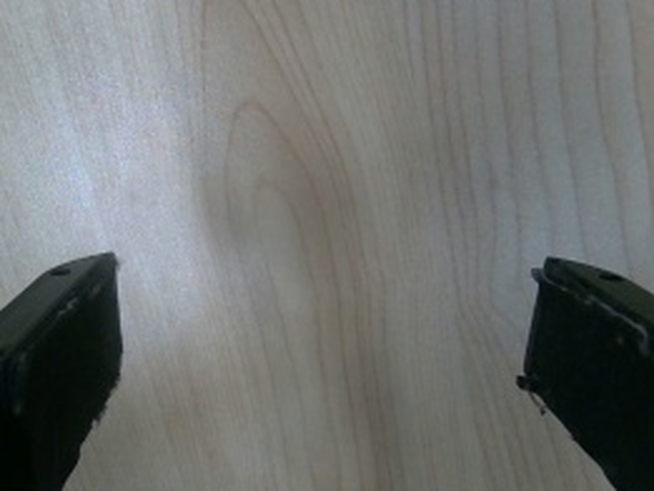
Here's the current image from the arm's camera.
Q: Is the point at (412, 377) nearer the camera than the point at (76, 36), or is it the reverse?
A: The point at (76, 36)
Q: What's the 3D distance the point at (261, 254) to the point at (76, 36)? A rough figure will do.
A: 75 mm
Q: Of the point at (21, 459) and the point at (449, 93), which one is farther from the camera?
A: The point at (449, 93)
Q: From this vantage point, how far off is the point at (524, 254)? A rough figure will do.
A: 158 mm
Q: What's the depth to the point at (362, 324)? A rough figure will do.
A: 158 mm
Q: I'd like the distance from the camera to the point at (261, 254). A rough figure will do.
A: 152 mm
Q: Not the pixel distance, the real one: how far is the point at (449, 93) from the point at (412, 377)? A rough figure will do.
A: 80 mm
